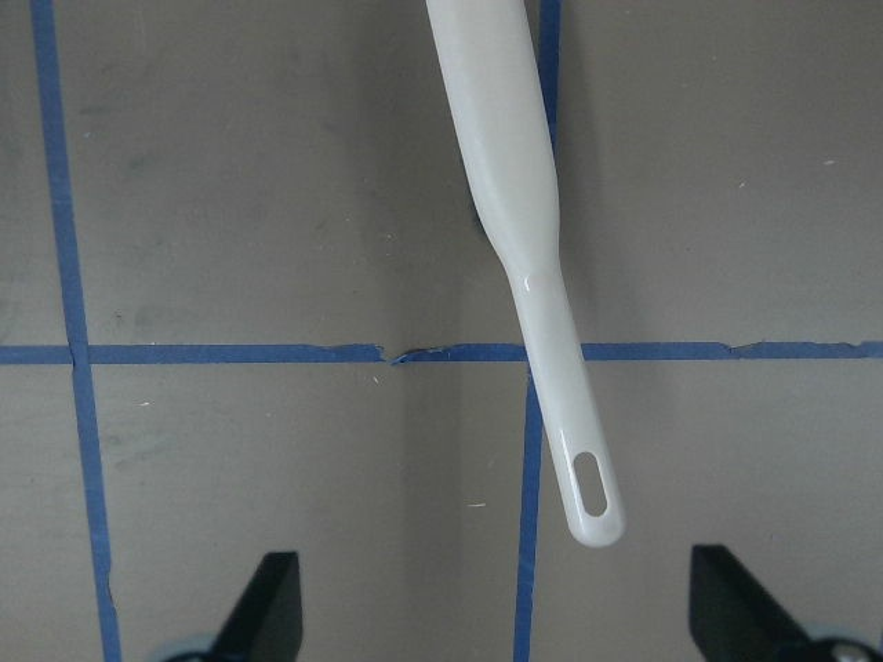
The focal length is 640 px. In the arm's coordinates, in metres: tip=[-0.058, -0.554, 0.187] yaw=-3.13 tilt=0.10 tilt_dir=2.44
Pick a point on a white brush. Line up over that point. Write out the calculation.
White brush: at (483, 35)
Spot straight below the gripper: (441, 384)
Error right in the picture ≈ 0.015 m
Error up in the picture ≈ 0.161 m
Picture right, in the arm's axes = (cos(yaw), sin(yaw)) = (cos(-3.13), sin(-3.13)) = (-1.000, -0.012)
Picture up, in the arm's axes = (-sin(yaw), cos(yaw)) = (0.012, -1.000)
Move = error right * picture right + error up * picture up = 0.015 * (-1.000, -0.012) + 0.161 * (0.012, -1.000) = (-0.013, -0.161) m
New position = tip + move = (-0.058, -0.554) + (-0.013, -0.161) = (-0.071, -0.715) m
Length of the move = sqrt((-0.013)^2 + (-0.161)^2) = 0.162 m
Lined up before the move (within 0.02 m)? 0.162 >= 0.02, so no
